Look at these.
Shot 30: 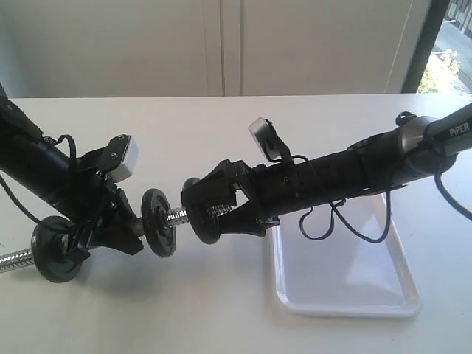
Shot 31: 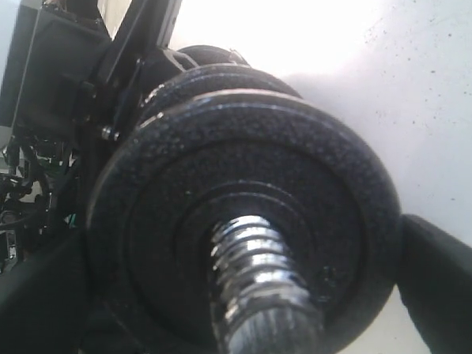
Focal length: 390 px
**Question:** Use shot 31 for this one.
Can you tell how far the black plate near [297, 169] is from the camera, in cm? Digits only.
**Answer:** 8.7

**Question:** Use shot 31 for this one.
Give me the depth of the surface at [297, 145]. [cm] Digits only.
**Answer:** 8.5

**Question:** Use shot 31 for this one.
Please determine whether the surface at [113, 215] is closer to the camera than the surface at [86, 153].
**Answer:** yes

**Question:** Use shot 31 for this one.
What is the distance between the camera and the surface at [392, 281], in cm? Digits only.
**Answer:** 9.8

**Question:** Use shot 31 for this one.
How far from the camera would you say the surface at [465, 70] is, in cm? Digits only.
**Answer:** 16.5

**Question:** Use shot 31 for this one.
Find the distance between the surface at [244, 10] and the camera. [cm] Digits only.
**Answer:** 38.2

